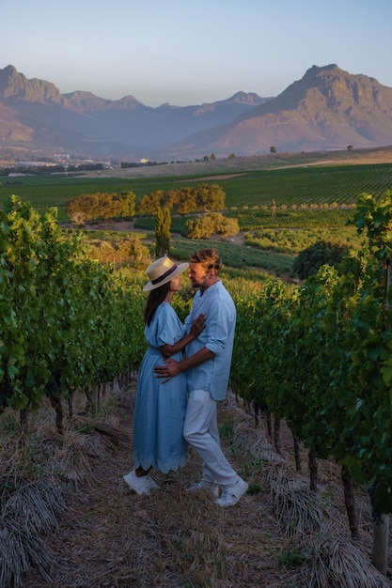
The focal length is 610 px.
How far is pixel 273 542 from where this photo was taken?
445cm

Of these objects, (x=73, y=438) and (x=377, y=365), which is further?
(x=73, y=438)

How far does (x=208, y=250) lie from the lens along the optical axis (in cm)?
470

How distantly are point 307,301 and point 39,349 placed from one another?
311 cm

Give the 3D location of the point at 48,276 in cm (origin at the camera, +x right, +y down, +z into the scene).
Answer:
(-149, -18, 616)

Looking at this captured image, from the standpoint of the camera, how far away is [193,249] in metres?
54.0

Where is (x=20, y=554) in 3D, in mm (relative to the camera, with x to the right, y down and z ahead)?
(-1139, 1690, 3967)

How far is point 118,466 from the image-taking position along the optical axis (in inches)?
237

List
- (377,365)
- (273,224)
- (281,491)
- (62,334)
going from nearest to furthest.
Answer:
1. (377,365)
2. (281,491)
3. (62,334)
4. (273,224)

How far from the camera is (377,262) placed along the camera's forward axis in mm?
4305

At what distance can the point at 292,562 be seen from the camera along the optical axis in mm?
4094

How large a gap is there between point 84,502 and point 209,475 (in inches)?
41.8

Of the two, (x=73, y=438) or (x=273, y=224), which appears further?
(x=273, y=224)

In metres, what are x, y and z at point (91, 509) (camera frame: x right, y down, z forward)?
(-0.83, 1.72, 4.88)

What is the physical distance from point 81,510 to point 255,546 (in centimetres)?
142

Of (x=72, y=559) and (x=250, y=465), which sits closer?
(x=72, y=559)

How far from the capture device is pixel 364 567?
13.1 ft

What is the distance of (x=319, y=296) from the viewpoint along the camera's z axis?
6.20 meters

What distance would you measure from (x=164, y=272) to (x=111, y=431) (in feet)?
8.73

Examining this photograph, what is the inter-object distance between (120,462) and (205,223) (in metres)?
60.5

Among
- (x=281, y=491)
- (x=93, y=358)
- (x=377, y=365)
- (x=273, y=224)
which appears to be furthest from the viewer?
(x=273, y=224)

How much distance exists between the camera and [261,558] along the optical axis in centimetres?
419

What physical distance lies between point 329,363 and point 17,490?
2718 mm
